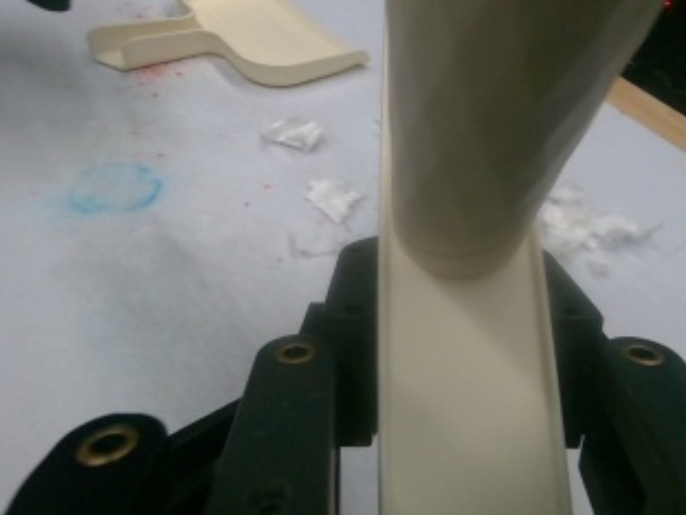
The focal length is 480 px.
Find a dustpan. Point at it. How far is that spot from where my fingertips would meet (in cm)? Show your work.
Where the fingertips would meet: at (439, 300), depth ≈ 11.2 cm
Dustpan: at (260, 34), depth ≈ 41.2 cm
Ahead = object depth - fingertip depth = 41.2 - 11.2 = 30.0 cm
Right of the fingertips ≈ -13.0 cm
Down from the fingertips ≈ -20.9 cm
Total distance = √(ahead² + right² + down²) = √(30.0² + (-13.0)² + (-20.9)²) = 38.8 cm
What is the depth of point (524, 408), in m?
0.072
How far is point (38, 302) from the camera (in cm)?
22.4
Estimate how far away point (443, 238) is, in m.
0.082
